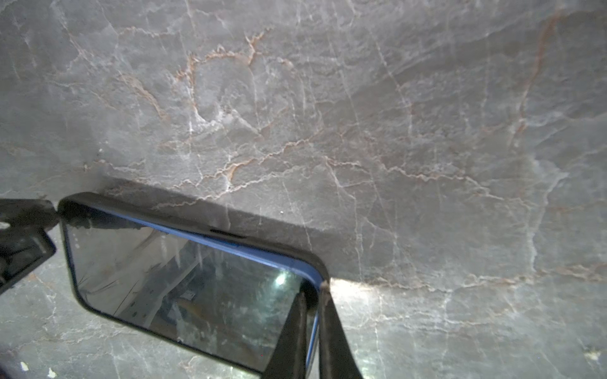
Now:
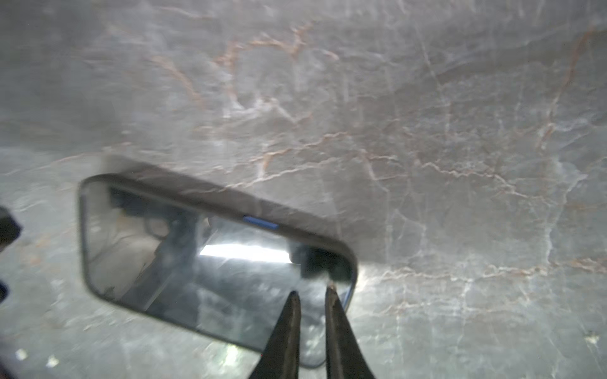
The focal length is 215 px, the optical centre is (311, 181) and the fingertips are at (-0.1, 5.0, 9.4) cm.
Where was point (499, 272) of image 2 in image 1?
[481, 281]
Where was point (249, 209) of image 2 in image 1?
[219, 222]
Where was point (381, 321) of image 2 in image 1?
[359, 334]
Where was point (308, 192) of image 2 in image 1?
[275, 202]
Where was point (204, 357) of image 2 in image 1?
[188, 370]
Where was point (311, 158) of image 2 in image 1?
[275, 167]
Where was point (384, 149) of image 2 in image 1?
[347, 155]
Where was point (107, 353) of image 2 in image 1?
[99, 366]
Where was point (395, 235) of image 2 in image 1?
[366, 244]
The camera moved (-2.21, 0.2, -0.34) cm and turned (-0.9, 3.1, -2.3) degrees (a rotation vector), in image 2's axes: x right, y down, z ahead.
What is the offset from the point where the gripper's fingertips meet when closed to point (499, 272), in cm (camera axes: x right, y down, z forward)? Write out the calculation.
Same point in image 1: (481, 281)
Lens distortion: small
Without the rotation = (481, 281) rotated by (0.9, -3.1, 2.3) degrees = (458, 279)
Shift in x = 458 − 499 = -41 px
Pixels from centre = 458 − 311 = 147 px
Depth = (focal length × move right − pixels from centre × move ahead) ÷ shift = (215 × (-2.21) − 147 × (-0.34)) ÷ (-41) = (-475.15 − (-49.98)) ÷ (-41) = -425.17 ÷ (-41) = 10.4 cm
Right of the camera ≈ 9.1 cm
Down from the camera ≈ 4.1 cm
Offset = (right, down, depth) − fingertips = (9.1, 4.1, 10.4) − (-0.1, 5.0, 9.4) = (9.2, -0.9, 1.0) cm
Between the fingers? no
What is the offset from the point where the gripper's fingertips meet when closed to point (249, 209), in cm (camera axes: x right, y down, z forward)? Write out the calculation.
Same point in image 1: (219, 222)
Lens distortion: small
Without the rotation = (219, 222) rotated by (0.9, -3.1, 2.3) degrees = (204, 215)
Shift in x = 204 − 249 = -45 px
Pixels from centre = 204 − 311 = -107 px
Depth = (focal length × move right − pixels from centre × move ahead) ÷ shift = (215 × (-2.21) − (-107) × (-0.34)) ÷ (-45) = (-475.15 − 36.38) ÷ (-45) = -511.53 ÷ (-45) = 11.4 cm
Right of the camera = (x − centre x) × depth ÷ focal length = (249 − 311) × 11.4 ÷ 215 = -3.3 cm
Down from the camera = (y − centre y) × depth ÷ focal length = (209 − 181) × 11.4 ÷ 215 = 1.5 cm
Offset = (right, down, depth) − fingertips = (-3.3, 1.5, 11.4) − (-0.1, 5.0, 9.4) = (-3.2, -3.5, 2.0) cm
Between the fingers? no
